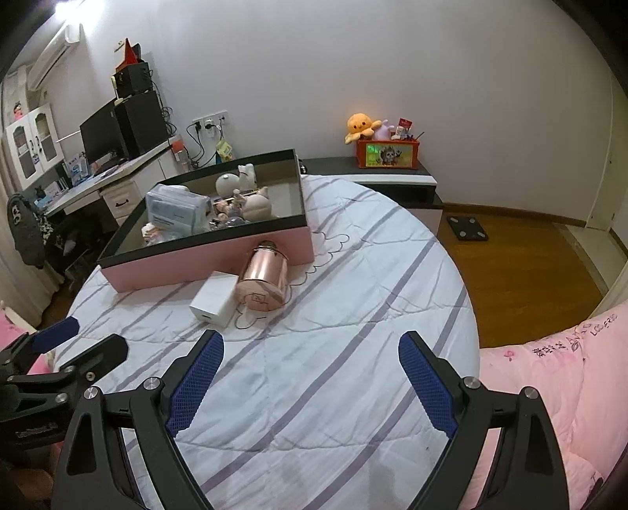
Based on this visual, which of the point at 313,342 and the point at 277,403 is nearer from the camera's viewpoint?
the point at 277,403

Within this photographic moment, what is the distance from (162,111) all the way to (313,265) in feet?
5.305

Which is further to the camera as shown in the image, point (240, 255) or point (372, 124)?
point (372, 124)

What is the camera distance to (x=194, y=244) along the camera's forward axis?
0.751ft

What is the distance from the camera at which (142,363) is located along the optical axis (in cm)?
18.4

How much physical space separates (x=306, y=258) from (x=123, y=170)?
120.1 centimetres

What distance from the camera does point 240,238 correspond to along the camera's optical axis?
0.752ft

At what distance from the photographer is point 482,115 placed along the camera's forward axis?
99.3cm

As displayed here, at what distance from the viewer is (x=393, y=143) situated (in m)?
1.059

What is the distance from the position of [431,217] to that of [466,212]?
635 millimetres

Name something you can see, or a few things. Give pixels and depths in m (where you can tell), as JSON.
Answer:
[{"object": "monitor", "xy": [102, 137]}, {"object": "pink duvet", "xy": [550, 392]}, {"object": "rose-gold metal bottle", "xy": [265, 277], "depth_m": 0.205}, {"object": "orange toy box", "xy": [387, 153], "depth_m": 1.104}, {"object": "white charger block", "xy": [216, 298], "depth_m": 0.214}]

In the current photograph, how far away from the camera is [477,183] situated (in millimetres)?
1333

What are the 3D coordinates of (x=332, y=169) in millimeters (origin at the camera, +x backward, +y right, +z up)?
(-1191, 120, 520)

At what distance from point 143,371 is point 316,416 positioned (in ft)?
0.552

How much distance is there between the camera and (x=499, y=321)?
87.2 centimetres

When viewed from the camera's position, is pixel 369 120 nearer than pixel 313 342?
No

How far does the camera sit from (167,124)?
3.819 ft

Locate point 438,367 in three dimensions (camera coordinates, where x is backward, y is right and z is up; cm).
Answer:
(-7.7, 4.9, -3.7)
